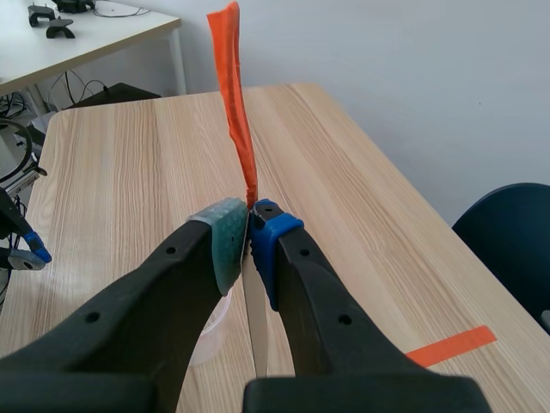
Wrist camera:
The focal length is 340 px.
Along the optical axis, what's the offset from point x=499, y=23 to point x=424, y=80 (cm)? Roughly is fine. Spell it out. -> Fifteen centimetres.
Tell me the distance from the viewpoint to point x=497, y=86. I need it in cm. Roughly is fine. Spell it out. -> Seventy-nine centimetres.
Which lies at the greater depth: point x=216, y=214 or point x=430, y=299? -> Point x=430, y=299.
